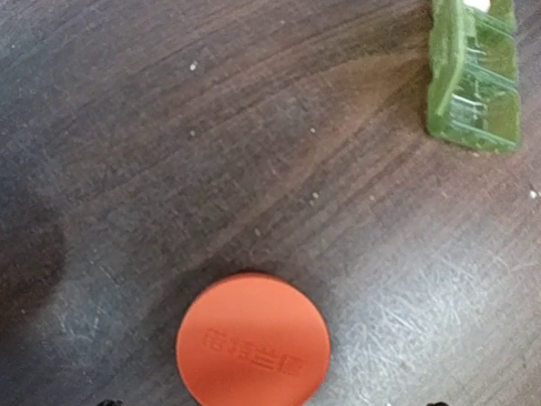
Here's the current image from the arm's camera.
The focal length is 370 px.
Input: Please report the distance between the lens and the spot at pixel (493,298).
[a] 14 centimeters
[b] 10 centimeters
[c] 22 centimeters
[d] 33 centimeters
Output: a
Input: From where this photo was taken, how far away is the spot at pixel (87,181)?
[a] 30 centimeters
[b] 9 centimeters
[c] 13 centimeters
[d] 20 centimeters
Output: c
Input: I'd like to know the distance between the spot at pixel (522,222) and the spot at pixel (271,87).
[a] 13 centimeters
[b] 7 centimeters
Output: a
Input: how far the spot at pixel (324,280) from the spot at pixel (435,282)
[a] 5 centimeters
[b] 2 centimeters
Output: a
